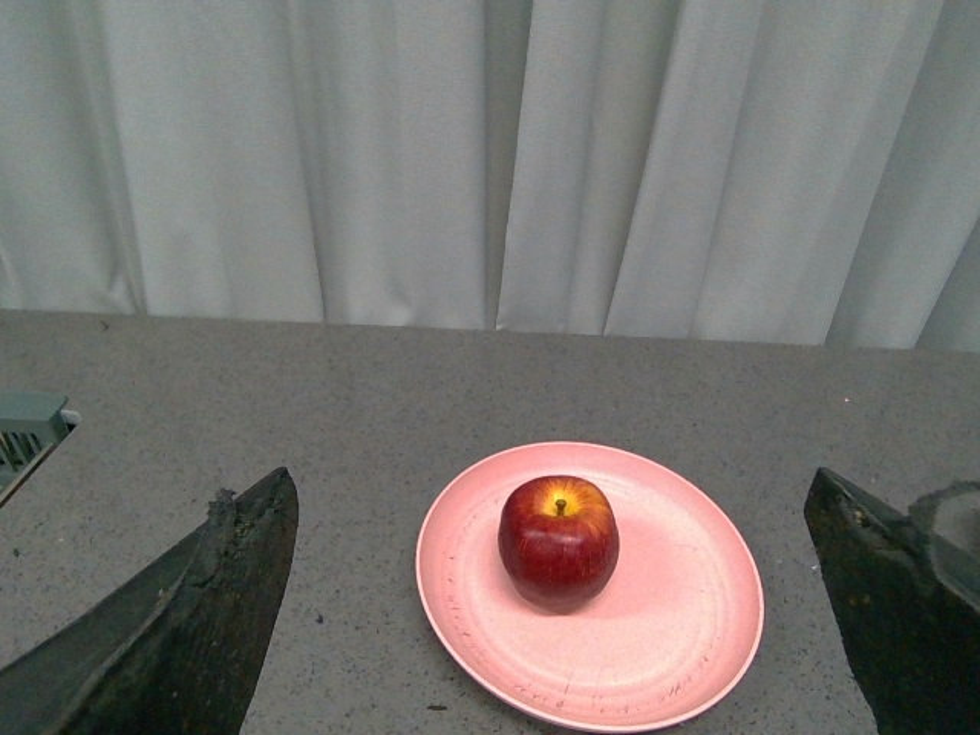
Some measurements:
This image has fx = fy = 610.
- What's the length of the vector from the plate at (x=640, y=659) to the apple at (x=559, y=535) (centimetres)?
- Roughly 9.5 centimetres in a straight line.
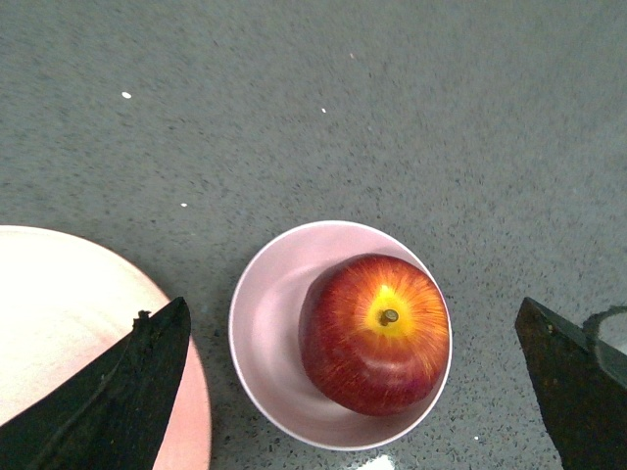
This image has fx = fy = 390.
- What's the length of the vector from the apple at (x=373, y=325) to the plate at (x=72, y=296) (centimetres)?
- Roughly 16.9 centimetres in a straight line.
